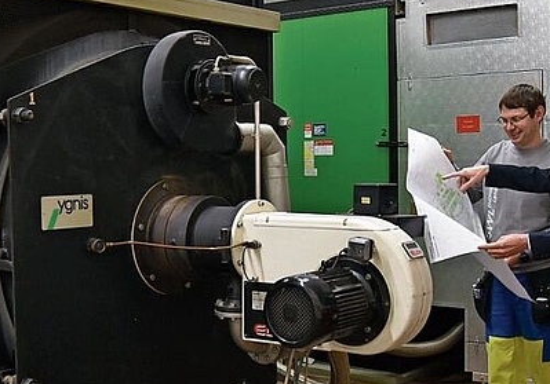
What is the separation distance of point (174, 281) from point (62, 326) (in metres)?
0.46

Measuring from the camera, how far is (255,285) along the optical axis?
9.35 ft

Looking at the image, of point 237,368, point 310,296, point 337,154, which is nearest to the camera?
point 310,296

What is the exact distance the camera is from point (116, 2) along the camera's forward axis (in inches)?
132

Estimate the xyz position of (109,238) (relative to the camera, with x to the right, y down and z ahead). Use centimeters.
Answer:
(-54, 15, 307)

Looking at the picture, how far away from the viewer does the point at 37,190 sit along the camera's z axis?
2.86 metres

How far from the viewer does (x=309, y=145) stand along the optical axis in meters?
5.65

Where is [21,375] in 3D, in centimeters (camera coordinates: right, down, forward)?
(-77, 56, 282)

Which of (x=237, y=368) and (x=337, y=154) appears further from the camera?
(x=337, y=154)

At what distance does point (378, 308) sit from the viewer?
2.66 meters

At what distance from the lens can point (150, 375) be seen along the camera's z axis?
3206 millimetres

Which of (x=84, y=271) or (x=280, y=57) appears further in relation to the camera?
(x=280, y=57)

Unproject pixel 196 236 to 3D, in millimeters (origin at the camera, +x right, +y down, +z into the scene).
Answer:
(-255, 143, 3059)

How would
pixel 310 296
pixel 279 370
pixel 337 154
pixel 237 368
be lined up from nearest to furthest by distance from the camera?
pixel 310 296 → pixel 237 368 → pixel 279 370 → pixel 337 154

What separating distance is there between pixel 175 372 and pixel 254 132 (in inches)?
35.2

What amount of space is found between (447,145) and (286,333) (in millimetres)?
2765

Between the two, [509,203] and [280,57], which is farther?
[280,57]

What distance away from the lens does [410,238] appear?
8.92 ft

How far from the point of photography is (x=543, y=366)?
146 inches

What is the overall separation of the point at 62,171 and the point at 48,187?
0.08 metres

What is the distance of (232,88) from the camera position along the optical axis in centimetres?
302

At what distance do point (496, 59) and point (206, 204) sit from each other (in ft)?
7.99

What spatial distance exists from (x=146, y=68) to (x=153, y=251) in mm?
607
